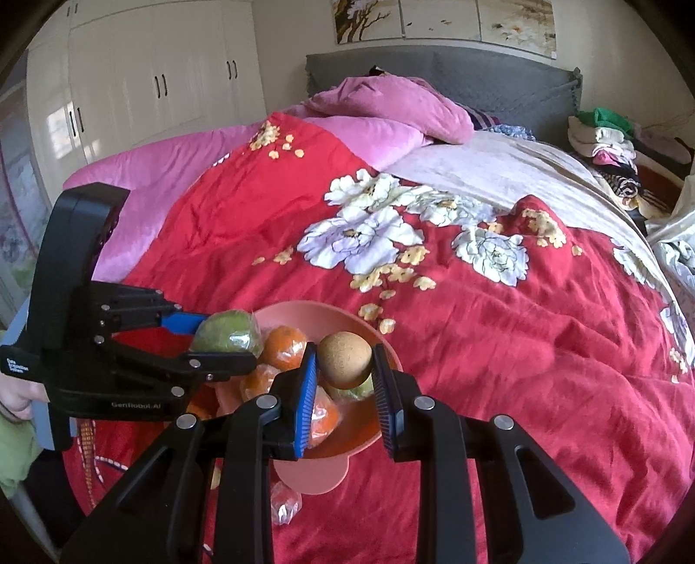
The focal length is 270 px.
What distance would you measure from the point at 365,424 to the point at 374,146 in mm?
568

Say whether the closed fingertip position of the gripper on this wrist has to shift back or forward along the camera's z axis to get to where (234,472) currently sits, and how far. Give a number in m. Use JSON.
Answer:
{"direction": "back", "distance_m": 0.080}

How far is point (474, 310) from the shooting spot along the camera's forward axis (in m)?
0.23

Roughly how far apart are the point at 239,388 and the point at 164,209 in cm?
32.5

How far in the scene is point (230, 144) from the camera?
419mm

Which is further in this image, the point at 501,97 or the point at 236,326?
the point at 501,97

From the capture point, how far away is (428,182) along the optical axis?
0.52 m

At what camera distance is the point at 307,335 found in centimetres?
23.4

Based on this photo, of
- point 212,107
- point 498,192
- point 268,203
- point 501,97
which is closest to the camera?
point 268,203

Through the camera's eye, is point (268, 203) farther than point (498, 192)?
No

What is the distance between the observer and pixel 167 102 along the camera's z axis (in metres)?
1.41

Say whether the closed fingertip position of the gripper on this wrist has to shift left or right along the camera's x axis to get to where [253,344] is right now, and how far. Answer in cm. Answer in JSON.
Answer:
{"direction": "left", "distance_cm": 6.3}

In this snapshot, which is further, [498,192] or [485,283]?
[498,192]

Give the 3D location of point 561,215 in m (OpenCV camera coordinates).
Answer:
(0.456, -0.149, 0.404)

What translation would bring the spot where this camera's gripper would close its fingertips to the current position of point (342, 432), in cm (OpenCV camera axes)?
(-0.2, 6.4, 3.3)

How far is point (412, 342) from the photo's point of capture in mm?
216

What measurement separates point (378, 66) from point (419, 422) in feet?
7.06

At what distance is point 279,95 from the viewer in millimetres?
2131

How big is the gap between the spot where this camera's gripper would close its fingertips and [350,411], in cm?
7.2

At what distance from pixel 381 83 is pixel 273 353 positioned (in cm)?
88.8

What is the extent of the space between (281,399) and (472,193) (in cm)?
54.1

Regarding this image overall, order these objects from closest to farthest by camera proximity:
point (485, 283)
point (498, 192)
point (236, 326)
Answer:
point (236, 326), point (485, 283), point (498, 192)

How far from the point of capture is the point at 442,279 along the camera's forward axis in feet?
0.84

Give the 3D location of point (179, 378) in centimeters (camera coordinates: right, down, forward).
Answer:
(-9.1, 5.1, 12.1)

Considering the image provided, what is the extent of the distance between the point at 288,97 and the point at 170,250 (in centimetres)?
251.0

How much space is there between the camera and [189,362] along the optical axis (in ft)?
0.43

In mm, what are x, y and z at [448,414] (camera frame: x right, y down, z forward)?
(32, 40, 71)
